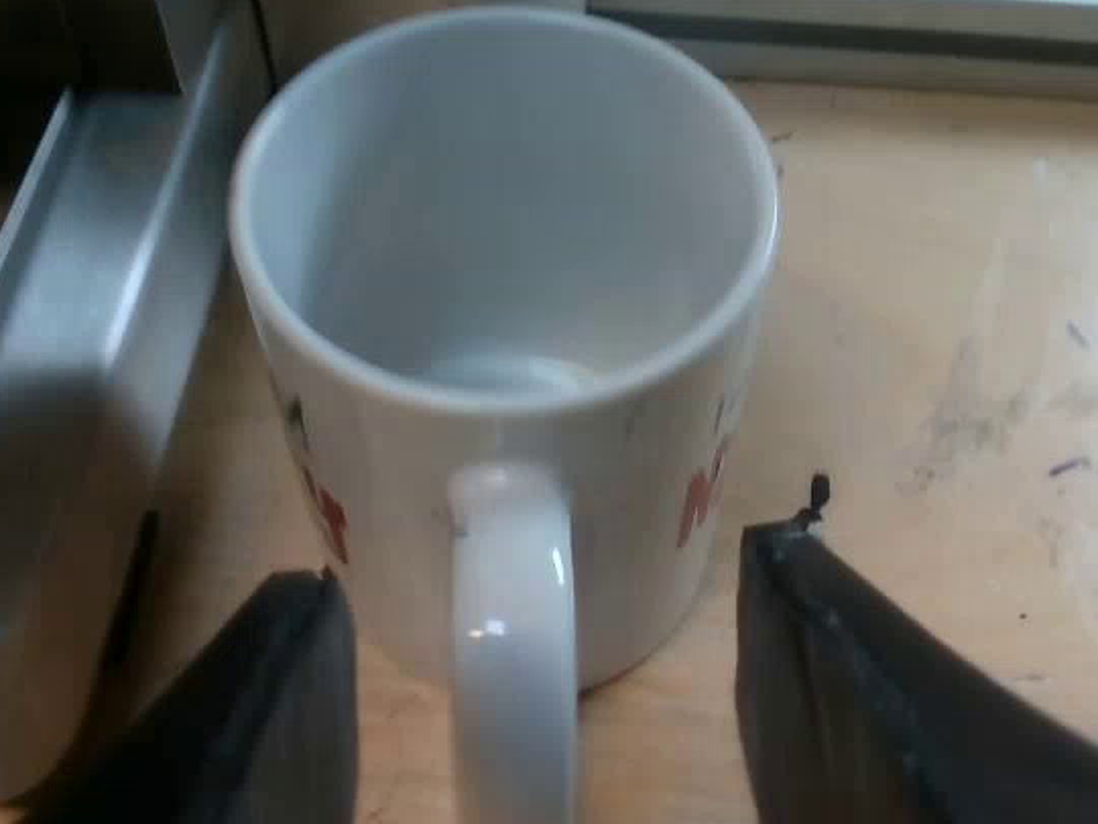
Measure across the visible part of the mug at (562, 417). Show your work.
True size ≈ 12.5 cm
Endpoints: (446, 11), (633, 666)
Size in pixels = √((633 − 446)² + (666 − 11)²) = 681 px
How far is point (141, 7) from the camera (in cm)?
24.6
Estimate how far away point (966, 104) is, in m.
0.34
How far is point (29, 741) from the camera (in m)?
0.21
